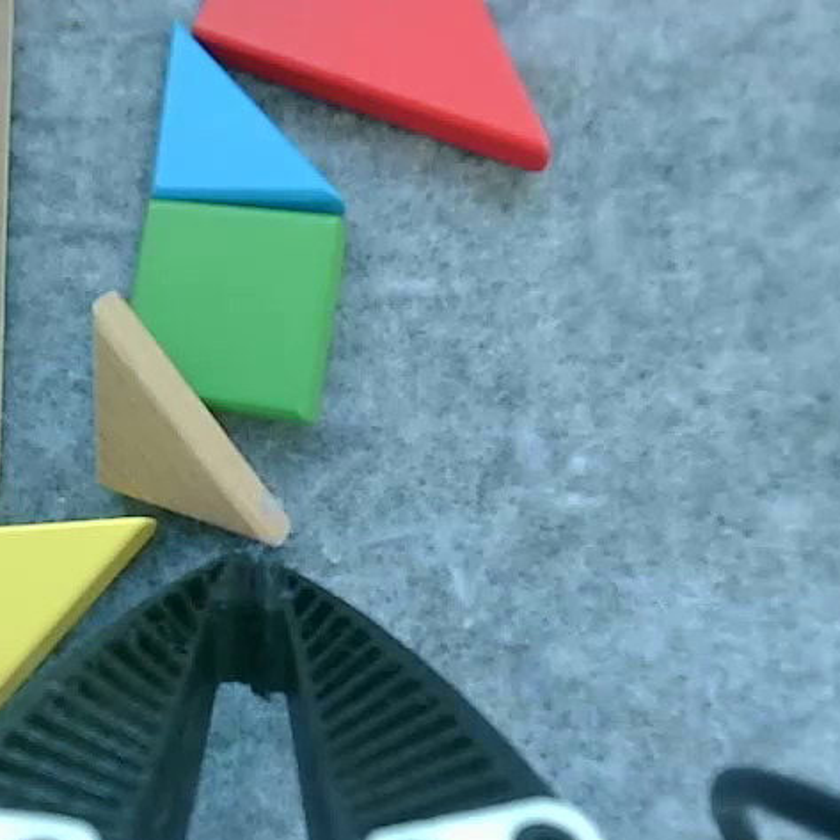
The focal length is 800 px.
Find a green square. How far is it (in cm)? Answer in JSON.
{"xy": [235, 283], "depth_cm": 13.5}
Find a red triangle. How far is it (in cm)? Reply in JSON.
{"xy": [423, 66], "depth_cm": 13.7}
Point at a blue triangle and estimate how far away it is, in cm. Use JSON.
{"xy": [222, 155], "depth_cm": 13.9}
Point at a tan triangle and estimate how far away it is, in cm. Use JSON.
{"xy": [167, 453], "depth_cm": 12.8}
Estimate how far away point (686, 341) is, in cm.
13.2
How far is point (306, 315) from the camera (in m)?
0.132
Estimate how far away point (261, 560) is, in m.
0.137
